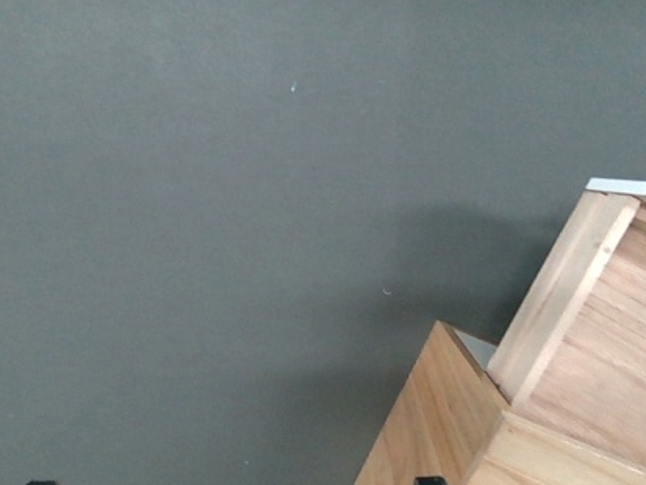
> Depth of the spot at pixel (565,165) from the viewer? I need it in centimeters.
56.4 centimeters
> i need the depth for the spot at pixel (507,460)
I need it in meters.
0.381 meters
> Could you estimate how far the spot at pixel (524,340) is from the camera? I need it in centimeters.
44.1 centimeters
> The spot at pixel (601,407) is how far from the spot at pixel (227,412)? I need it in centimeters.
33.9 centimeters
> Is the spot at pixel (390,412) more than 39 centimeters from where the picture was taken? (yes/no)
yes
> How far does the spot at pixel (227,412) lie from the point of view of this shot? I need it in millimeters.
600 millimeters
